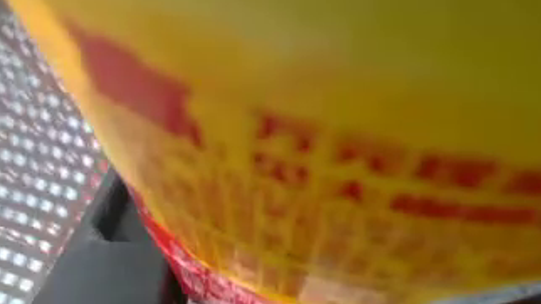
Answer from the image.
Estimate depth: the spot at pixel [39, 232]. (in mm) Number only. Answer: 317
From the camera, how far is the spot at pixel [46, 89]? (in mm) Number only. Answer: 345
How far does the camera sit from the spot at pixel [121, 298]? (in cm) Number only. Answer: 7.5
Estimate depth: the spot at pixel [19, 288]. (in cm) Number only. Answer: 30.8
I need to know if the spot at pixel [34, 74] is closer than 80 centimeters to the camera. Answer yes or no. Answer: yes
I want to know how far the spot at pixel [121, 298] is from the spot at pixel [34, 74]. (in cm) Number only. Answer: 31.1
